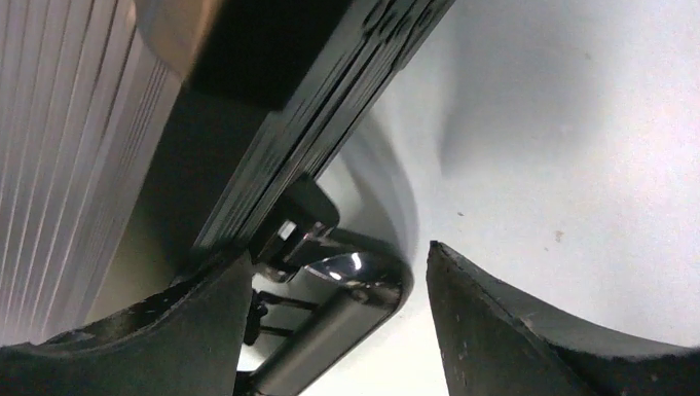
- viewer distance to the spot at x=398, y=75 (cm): 15.2
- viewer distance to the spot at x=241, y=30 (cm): 7.0
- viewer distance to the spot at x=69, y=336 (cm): 7.0
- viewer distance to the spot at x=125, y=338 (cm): 6.8
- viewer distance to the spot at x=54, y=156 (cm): 10.2
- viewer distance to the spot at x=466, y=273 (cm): 11.1
